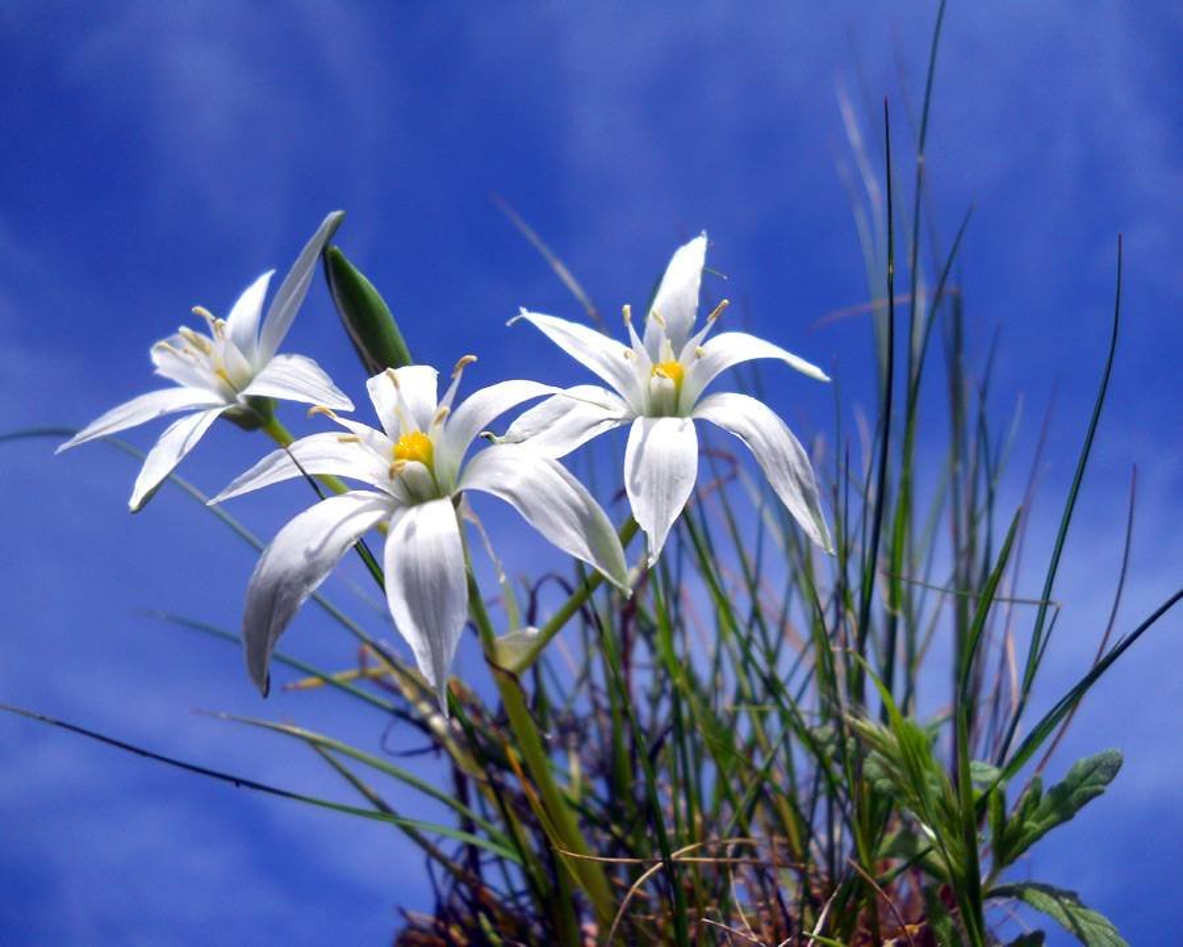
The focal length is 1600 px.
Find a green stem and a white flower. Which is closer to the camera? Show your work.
Green stem: pixel (543, 763), depth ≈ 18.9 cm
White flower: pixel (413, 510), depth ≈ 16.4 cm
Comparison: 16.4 < 18.9
Closer: white flower
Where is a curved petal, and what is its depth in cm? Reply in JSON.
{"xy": [429, 585], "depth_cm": 15.4}
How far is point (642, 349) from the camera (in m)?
0.184
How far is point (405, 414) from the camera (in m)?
0.177
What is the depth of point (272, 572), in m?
0.157
